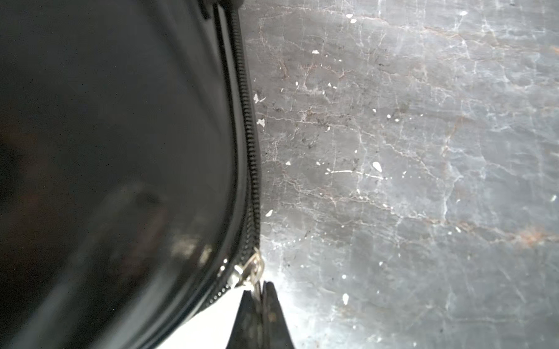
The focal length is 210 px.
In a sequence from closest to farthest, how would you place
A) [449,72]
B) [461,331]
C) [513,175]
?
1. [461,331]
2. [513,175]
3. [449,72]

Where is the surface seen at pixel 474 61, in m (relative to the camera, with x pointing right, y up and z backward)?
(0.181, 0.099, -0.205)

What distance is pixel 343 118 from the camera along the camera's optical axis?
19.8 cm

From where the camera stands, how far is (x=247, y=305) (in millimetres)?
77

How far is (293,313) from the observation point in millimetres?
166

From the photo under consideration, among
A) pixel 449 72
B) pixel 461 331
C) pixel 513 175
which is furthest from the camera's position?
pixel 449 72

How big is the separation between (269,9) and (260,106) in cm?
11.0

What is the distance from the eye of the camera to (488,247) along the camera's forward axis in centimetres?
17.3

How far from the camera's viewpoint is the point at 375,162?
0.189 meters

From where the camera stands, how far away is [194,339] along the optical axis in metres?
0.163

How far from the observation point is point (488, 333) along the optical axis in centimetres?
16.1

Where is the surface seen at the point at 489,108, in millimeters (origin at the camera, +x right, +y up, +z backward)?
(185, 55, -196)

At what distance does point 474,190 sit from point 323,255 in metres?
0.134

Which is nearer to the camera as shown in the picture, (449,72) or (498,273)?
(498,273)

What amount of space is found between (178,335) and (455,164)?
0.867 ft

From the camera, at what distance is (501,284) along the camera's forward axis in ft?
0.549

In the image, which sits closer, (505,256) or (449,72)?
(505,256)

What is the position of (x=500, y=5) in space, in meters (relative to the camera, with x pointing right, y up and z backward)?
(0.216, 0.154, -0.216)

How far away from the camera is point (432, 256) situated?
172 mm

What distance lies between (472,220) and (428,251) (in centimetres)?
4.3

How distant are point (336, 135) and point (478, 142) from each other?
119 millimetres

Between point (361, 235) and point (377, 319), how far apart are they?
5.7cm
